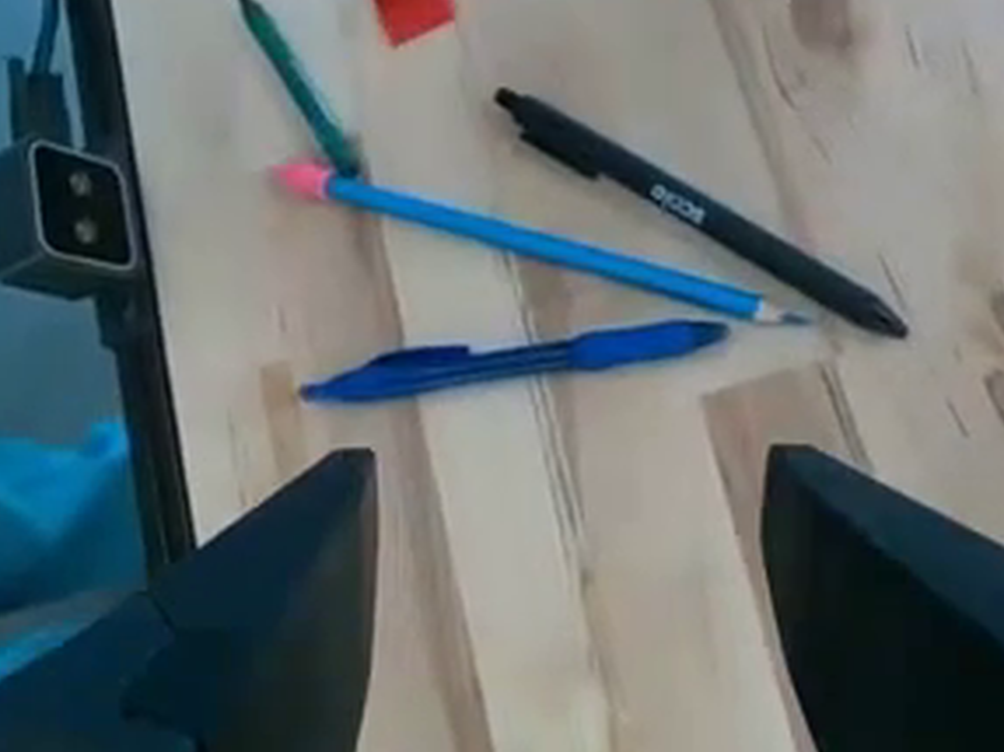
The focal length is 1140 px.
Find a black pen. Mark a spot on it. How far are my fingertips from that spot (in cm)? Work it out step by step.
Where the fingertips would meet: pixel (587, 496), depth ≈ 10.9 cm
Black pen: pixel (575, 145), depth ≈ 35.6 cm
Forward = object depth - fingertip depth = 35.6 - 10.9 = 24.7 cm
Right of the fingertips ≈ 2.0 cm
Down from the fingertips ≈ -6.8 cm
Total distance = √(forward² + right² + down²) = √(24.7² + 2.0² + (-6.8)²) = 25.7 cm
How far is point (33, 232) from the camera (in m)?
0.373
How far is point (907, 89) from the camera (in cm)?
32.3
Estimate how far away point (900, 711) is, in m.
0.079
